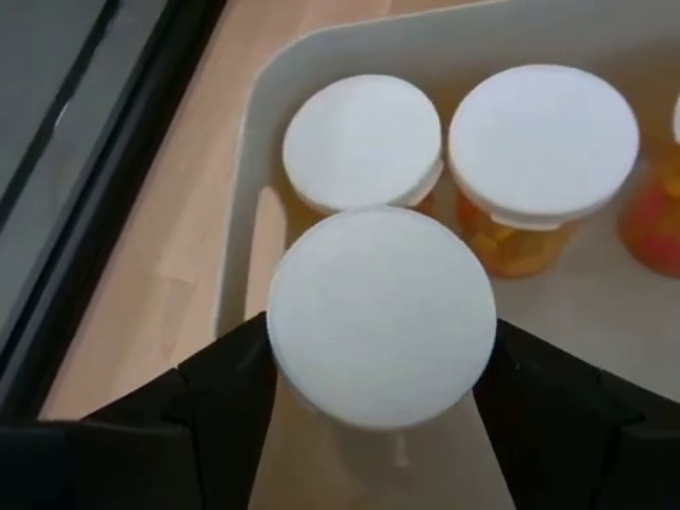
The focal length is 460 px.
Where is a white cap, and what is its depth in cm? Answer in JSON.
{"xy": [380, 316], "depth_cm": 9.0}
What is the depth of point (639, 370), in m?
0.148
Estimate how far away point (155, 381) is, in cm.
7.0
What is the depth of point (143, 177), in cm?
22.9
